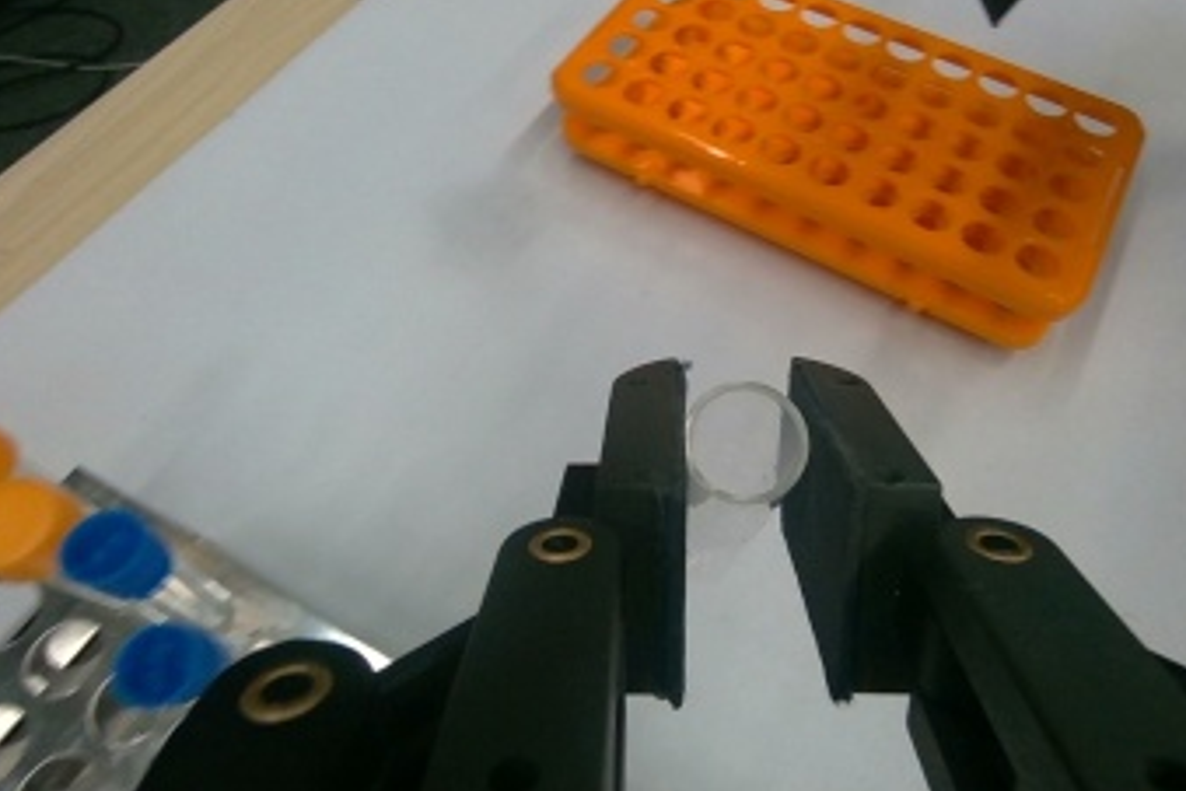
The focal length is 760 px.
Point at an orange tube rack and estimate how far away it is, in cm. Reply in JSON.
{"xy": [890, 152], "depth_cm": 32.6}
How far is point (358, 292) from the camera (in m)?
0.340
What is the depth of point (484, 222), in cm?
36.0
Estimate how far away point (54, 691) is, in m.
0.193
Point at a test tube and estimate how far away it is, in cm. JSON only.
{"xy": [117, 558], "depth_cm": 15.7}
